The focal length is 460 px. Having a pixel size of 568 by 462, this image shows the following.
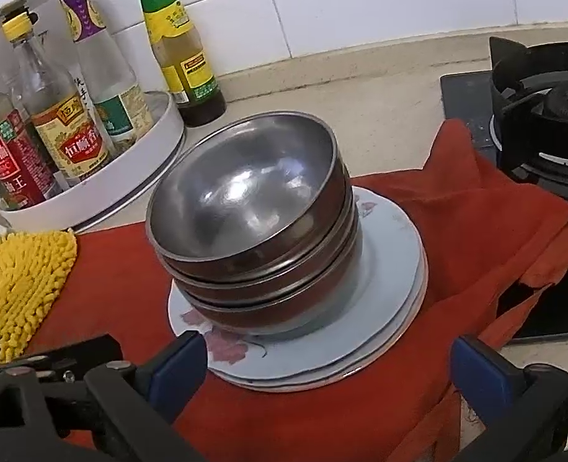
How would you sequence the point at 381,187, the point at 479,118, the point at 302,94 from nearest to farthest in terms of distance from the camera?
the point at 381,187 → the point at 479,118 → the point at 302,94

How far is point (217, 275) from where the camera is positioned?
216mm

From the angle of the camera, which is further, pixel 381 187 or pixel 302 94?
pixel 302 94

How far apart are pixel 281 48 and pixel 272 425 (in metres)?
0.523

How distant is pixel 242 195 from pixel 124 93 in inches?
12.25

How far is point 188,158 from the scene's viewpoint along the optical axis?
0.862ft

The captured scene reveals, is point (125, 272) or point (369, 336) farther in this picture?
point (125, 272)

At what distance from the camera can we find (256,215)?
0.254 meters

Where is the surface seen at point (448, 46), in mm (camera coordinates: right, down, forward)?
(211, -242, 549)

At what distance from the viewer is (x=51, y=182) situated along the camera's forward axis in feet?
1.677

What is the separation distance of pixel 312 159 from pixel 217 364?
128 mm

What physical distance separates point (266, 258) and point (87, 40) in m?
0.390

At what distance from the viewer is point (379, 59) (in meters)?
0.584

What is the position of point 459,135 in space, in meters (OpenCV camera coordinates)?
(0.135, -0.075, 0.340)

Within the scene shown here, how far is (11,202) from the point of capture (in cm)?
50.0

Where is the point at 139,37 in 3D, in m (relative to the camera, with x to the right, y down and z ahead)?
(-0.226, -0.294, 0.648)

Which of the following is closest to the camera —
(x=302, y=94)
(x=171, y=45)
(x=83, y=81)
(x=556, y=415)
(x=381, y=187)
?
(x=556, y=415)

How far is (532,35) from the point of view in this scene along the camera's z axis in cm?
50.5

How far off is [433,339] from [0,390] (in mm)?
218

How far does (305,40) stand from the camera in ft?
1.984

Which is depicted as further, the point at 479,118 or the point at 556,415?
the point at 479,118

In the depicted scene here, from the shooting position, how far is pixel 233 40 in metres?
0.625

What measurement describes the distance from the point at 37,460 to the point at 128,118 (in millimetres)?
500
